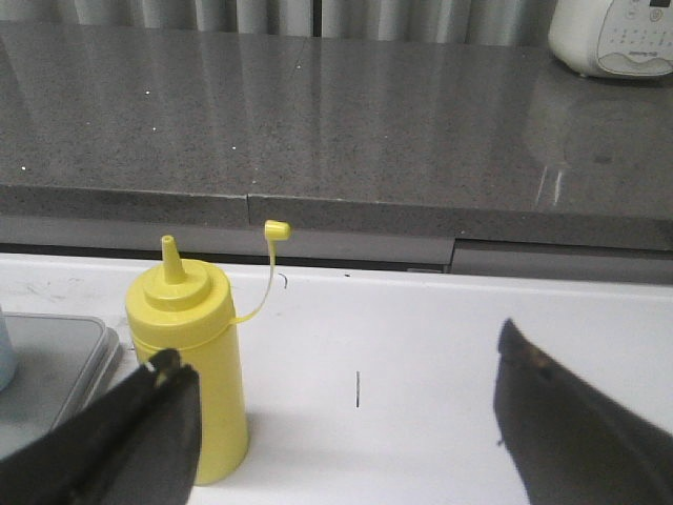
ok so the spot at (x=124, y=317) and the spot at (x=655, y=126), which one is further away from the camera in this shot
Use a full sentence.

Between the spot at (x=124, y=317) and the spot at (x=655, y=126), the one lying at greater depth is the spot at (x=655, y=126).

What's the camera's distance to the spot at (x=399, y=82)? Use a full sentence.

From the lens, the spot at (x=399, y=82) is about 834 mm away.

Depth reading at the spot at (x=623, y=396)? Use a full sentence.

The distance from the camera to the spot at (x=623, y=396) is 453 mm.

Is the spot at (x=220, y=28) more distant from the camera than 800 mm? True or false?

True

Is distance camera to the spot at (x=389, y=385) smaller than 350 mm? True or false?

False

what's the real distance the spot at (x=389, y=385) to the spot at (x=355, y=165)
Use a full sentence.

Going straight from the spot at (x=389, y=385) to the spot at (x=355, y=165) covers 255 mm.

